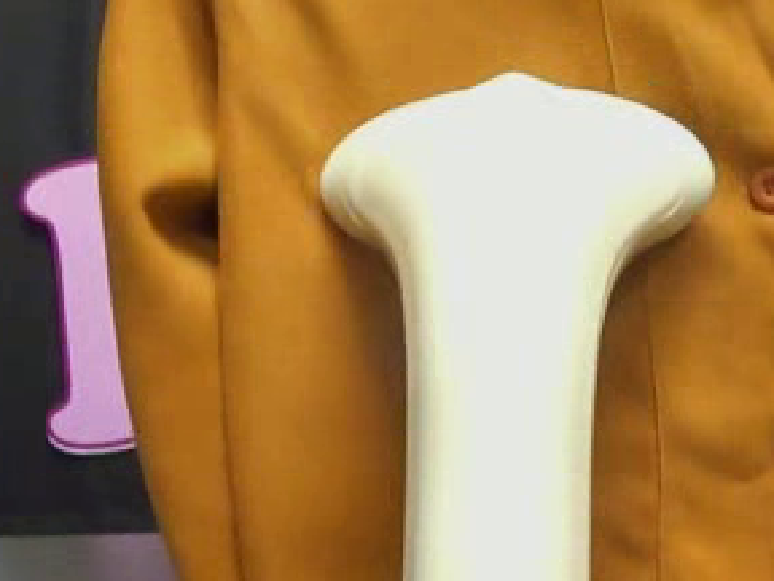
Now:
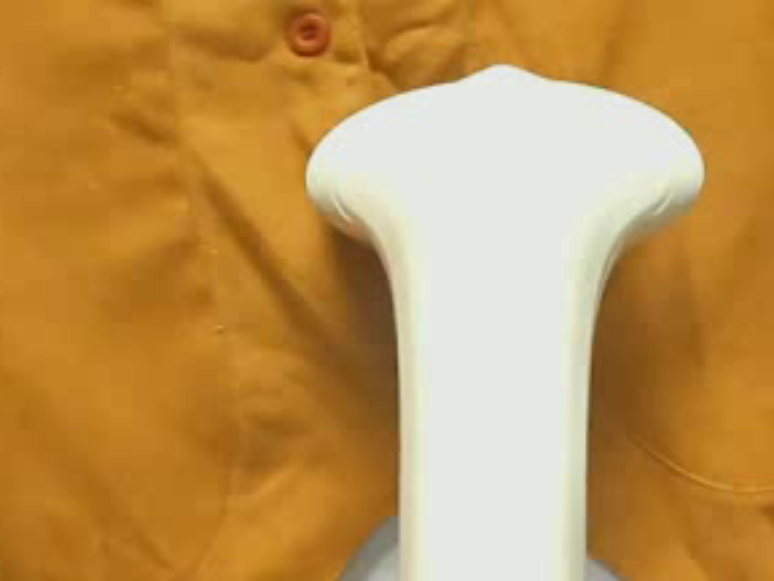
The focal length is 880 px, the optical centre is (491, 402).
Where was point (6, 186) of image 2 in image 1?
hidden
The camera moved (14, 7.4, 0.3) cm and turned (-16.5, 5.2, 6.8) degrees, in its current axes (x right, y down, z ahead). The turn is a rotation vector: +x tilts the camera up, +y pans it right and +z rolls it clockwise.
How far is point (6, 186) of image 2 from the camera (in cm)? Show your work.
Match in image 1: hidden, so can't triangulate
Depth by eye ≈ 27.3 cm
